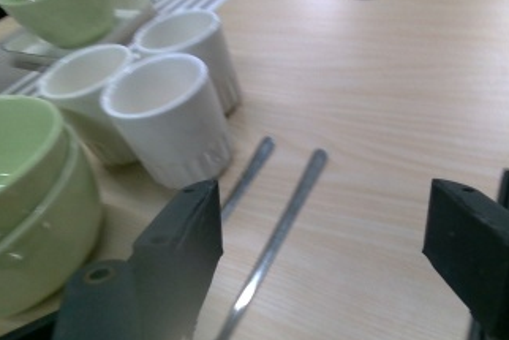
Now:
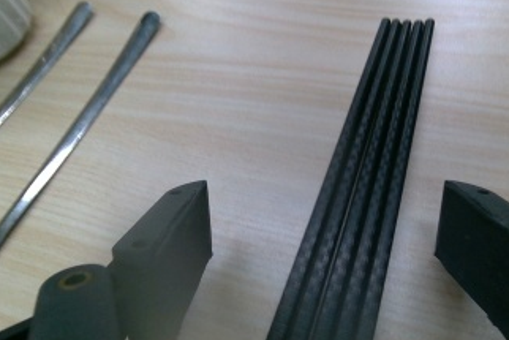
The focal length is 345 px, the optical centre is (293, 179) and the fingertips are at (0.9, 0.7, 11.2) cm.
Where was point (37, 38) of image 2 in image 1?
[235, 162]
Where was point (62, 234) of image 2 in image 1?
[277, 320]
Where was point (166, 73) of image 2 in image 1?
[336, 198]
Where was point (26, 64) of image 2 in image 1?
[229, 181]
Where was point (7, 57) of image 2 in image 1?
[218, 175]
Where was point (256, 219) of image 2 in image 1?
[424, 325]
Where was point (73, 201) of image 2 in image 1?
[282, 295]
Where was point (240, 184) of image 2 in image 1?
[407, 296]
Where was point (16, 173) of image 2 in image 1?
[236, 267]
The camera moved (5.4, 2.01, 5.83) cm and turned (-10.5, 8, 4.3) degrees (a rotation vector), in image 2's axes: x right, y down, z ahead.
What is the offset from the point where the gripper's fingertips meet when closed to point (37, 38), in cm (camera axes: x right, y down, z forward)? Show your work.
Match in image 1: (235, 162)
Lens distortion: small
Corrected for the turn = (235, 162) rotated by (10.5, -8, -4.3) degrees = (178, 102)
Disparity in x = 178 - 37 = 141 px
Pixels from centre = 178 - 293 = -115 px
Depth = (focal length * move right - pixels from centre * move ahead) / disparity = (345 * 5.4 - (-115) * 5.83) / 141 = (1863 - (-670.45)) / 141 = 2533.45 / 141 = 18.0 cm
Right of the camera ~ -13.6 cm
Down from the camera ~ -7.4 cm
Offset = (right, down, depth) - fingertips = (-13.6, -7.4, 18.0) - (0.9, 0.7, 11.2) = (-14.5, -8.1, 6.8) cm
If I closed now, would that point be between the fingertips? no
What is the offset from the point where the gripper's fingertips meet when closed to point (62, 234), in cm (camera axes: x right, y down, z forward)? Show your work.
Match in image 1: (277, 320)
Lens distortion: small
Corrected for the turn = (277, 320) rotated by (10.5, -8, -4.3) degrees = (238, 255)
Disparity in x = 238 - 62 = 176 px
Pixels from centre = 238 - 293 = -55 px
Depth = (focal length * move right - pixels from centre * move ahead) / disparity = (345 * 5.4 - (-55) * 5.83) / 176 = (1863 - (-320.65)) / 176 = 2183.65 / 176 = 12.4 cm
Right of the camera = (x - centre x) * depth / focal length = (62 - 293) * 12.4 / 345 = -8.3 cm
Down from the camera = (y - centre y) * depth / focal length = (234 - 179) * 12.4 / 345 = 2.0 cm
Offset = (right, down, depth) - fingertips = (-8.3, 2.0, 12.4) - (0.9, 0.7, 11.2) = (-9.2, 1.3, 1.2) cm
If I closed now, would that point be between the fingertips? no
